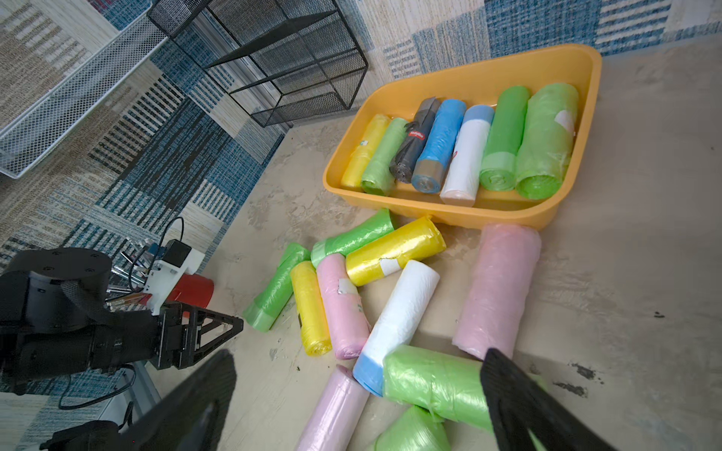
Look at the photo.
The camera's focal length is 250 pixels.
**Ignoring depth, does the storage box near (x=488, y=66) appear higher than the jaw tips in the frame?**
yes

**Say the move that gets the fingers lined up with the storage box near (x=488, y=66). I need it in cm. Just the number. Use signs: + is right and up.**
[19.4, 11.6]

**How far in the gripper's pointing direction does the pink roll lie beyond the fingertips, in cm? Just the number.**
13.7

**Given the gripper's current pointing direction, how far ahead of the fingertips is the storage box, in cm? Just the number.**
37.6

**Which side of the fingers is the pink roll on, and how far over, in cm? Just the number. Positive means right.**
13.8

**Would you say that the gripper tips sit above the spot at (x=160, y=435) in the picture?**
yes

